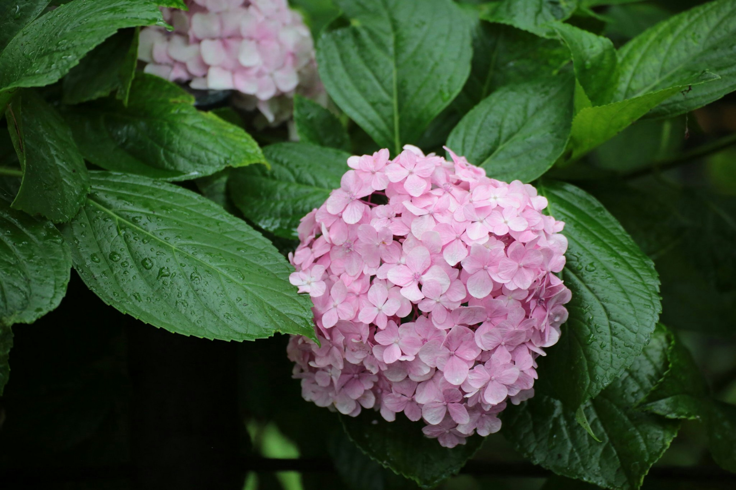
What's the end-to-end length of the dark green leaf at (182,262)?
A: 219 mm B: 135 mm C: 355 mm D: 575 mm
B
